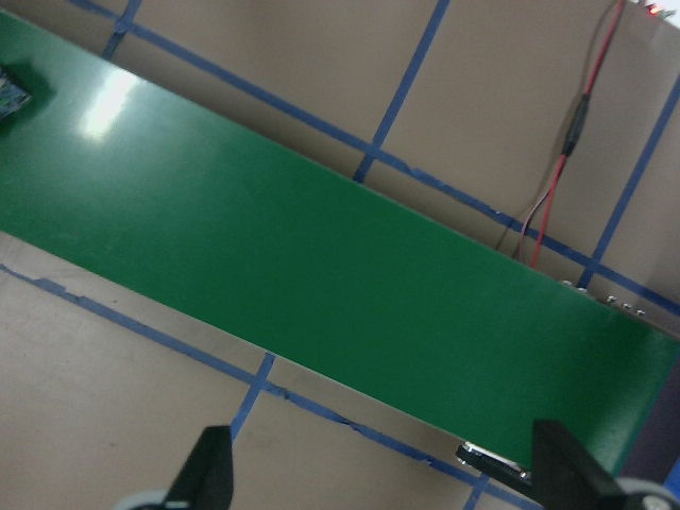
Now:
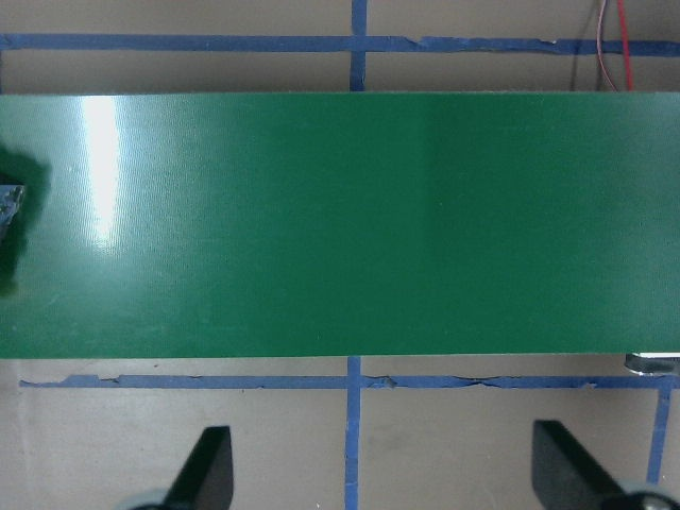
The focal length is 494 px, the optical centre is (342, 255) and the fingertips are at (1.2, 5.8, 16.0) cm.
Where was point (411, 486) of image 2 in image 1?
[263, 484]
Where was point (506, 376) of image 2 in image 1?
[371, 428]
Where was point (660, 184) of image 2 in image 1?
[519, 333]
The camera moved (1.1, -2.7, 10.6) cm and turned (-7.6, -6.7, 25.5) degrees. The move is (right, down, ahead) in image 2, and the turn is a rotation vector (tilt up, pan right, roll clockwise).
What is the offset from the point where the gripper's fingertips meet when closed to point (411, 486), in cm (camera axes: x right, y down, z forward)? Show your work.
Match in image 1: (263, 484)
Lens distortion: small
Corrected for the turn = (263, 484) rotated by (7.6, 6.7, -25.5) degrees = (409, 409)
Disparity in y = 409 - 486 = -77 px
Pixels from centre = 409 - 255 = 154 px
Depth = (focal length * move down - pixels from centre * move ahead) / disparity = (494 * (-2.7) - 154 * 10.6) / (-77) = (-1333.8 - 1632.4) / (-77) = -2966.2 / (-77) = 38.5 cm
Right of the camera = (x - centre x) * depth / focal length = (411 - 342) * 38.5 / 494 = 5.4 cm
Down from the camera = (y - centre y) * depth / focal length = (486 - 255) * 38.5 / 494 = 18.0 cm
From the fingertips = (right, down, depth) - fingertips = (5.4, 18.0, 38.5) - (1.2, 5.8, 16.0) = (4.2, 12.2, 22.5) cm
If I closed now, would that point be between the fingertips? no
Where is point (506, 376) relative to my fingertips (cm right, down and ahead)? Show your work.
Match in image 1: (371, 428)
Lens distortion: small
Corrected for the turn = (371, 428) rotated by (7.6, 6.7, -25.5) degrees = (483, 321)
Disparity in y = 321 - 376 = -55 px
Pixels from centre = 321 - 255 = 66 px
Depth = (focal length * move down - pixels from centre * move ahead) / disparity = (494 * (-2.7) - 66 * 10.6) / (-55) = (-1333.8 - 699.6) / (-55) = -2033.4 / (-55) = 37.0 cm
Right of the camera = (x - centre x) * depth / focal length = (506 - 342) * 37.0 / 494 = 12.3 cm
Down from the camera = (y - centre y) * depth / focal length = (376 - 255) * 37.0 / 494 = 9.1 cm
From the fingertips = (right, down, depth) - fingertips = (12.3, 9.1, 37.0) - (1.2, 5.8, 16.0) = (11.1, 3.3, 21.0) cm
If I closed now, would that point be between the fingertips? no
